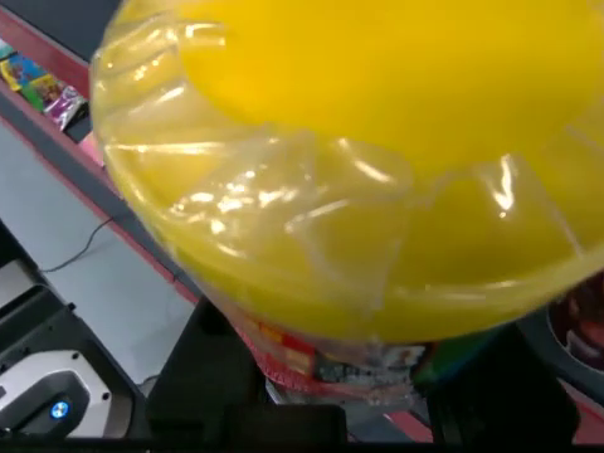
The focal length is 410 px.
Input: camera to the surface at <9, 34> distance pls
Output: 558 millimeters
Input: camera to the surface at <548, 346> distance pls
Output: 262 millimeters
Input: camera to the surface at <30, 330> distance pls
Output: 465 millimeters
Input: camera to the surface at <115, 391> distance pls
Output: 421 millimeters
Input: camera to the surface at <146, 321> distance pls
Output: 1267 millimeters
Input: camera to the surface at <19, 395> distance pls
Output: 414 millimeters
